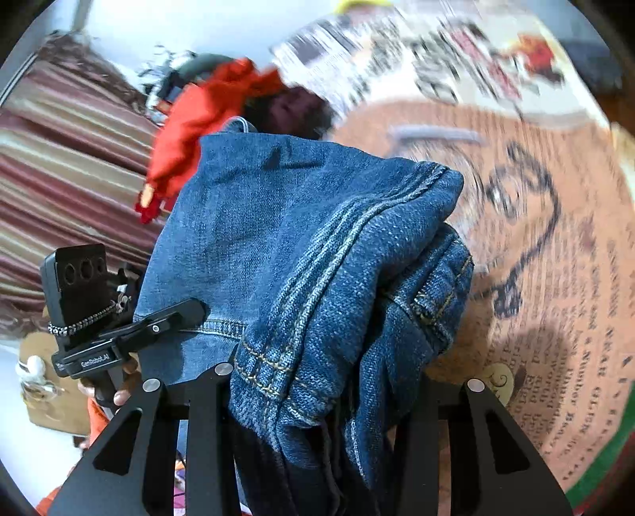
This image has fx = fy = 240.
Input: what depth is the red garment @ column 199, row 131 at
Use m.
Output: 0.298 m
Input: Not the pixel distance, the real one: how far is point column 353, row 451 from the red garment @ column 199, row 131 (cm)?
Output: 39.2 cm
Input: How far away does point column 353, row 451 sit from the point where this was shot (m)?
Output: 0.063 m
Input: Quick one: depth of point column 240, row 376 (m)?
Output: 0.070 m
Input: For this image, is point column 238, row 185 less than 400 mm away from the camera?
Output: yes
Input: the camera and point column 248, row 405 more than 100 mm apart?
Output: no
